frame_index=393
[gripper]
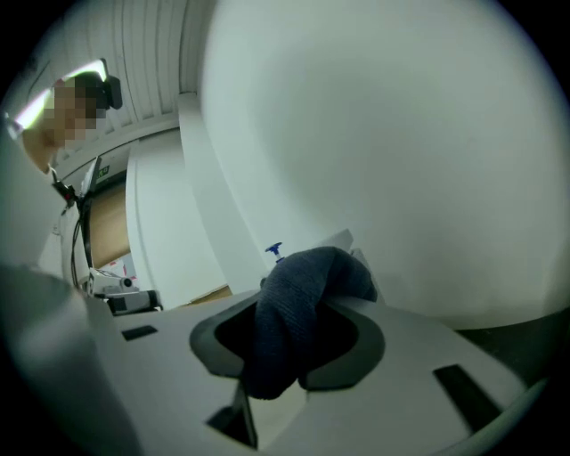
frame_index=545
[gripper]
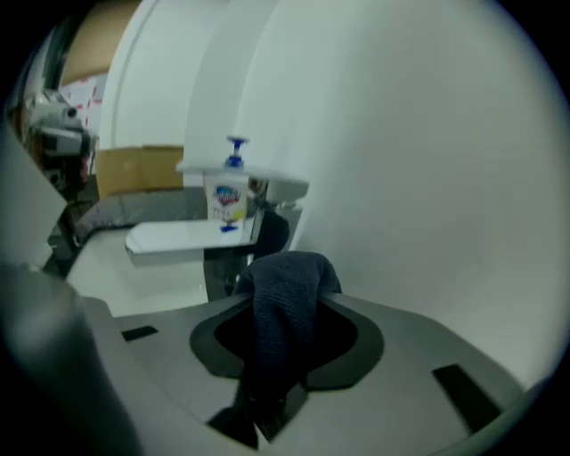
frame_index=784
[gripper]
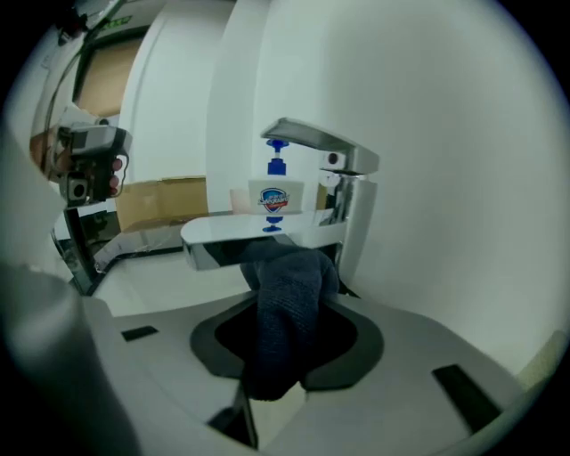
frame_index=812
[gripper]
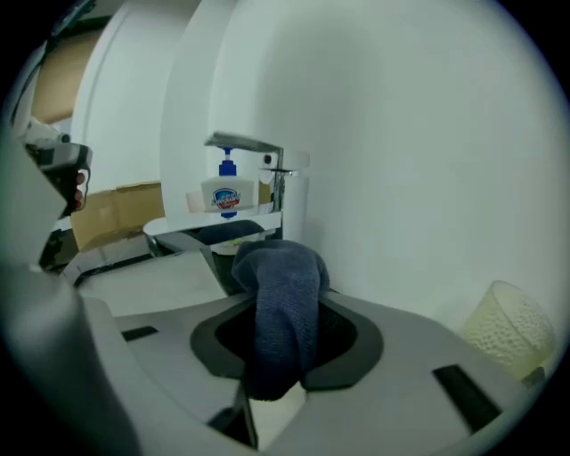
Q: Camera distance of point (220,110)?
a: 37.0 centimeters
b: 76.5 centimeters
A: a
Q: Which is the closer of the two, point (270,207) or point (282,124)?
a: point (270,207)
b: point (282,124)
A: a
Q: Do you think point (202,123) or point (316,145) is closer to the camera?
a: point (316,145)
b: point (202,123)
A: a
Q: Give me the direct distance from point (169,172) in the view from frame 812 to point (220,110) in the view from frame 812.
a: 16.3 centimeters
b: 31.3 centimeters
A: b
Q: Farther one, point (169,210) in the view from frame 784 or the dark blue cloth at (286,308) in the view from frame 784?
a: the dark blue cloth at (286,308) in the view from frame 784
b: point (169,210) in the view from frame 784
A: b
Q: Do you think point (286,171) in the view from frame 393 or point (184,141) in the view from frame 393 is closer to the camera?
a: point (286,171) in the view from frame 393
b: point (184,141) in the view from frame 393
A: a
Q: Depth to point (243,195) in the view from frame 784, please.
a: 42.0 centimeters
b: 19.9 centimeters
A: a
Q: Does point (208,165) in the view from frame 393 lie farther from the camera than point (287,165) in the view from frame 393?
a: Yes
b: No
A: a
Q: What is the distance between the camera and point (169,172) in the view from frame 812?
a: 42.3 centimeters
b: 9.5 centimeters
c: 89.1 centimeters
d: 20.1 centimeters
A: a
